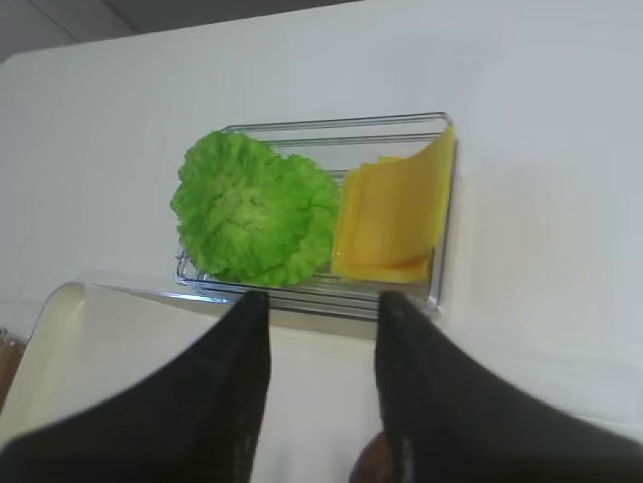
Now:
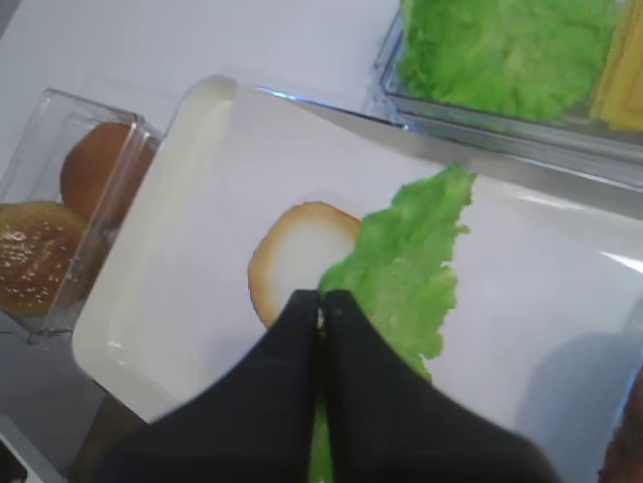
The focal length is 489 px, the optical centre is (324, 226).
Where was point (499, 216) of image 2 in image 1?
[297, 356]
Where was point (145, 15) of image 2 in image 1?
[15, 238]
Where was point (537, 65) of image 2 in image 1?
[295, 240]
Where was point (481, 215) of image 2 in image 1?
[285, 358]
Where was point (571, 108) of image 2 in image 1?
[321, 267]
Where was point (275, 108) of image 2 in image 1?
[121, 300]
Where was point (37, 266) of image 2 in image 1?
out of view
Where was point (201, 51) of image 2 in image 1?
[63, 261]
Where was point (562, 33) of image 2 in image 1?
[308, 215]
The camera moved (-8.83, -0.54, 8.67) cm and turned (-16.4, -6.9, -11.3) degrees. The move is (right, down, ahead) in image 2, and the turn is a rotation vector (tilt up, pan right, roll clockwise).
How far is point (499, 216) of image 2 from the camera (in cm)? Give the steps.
In image 1: (297, 356)
Lens distortion: small
With the camera's turn undone = (297, 356) rotated by (16.4, 6.9, 11.3) degrees = (345, 212)
Parallax in x = 345 - 499 = -154 px
Pixels from centre = 345 - 324 = 21 px
Depth = (focal length * move right - pixels from centre * move ahead) / parallax = (489 * (-8.83) - 21 * 8.67) / (-154) = (-4317.87 - 182.07) / (-154) = -4499.94 / (-154) = 29.2 cm
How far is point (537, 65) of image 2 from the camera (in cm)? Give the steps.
In image 1: (295, 240)
Lens distortion: small
With the camera's turn undone = (295, 240) rotated by (16.4, 6.9, 11.3) degrees = (366, 98)
Parallax in x = 366 - 537 = -171 px
Pixels from centre = 366 - 324 = 42 px
Depth = (focal length * move right - pixels from centre * move ahead) / parallax = (489 * (-8.83) - 42 * 8.67) / (-171) = (-4317.87 - 364.14) / (-171) = -4682.01 / (-171) = 27.4 cm
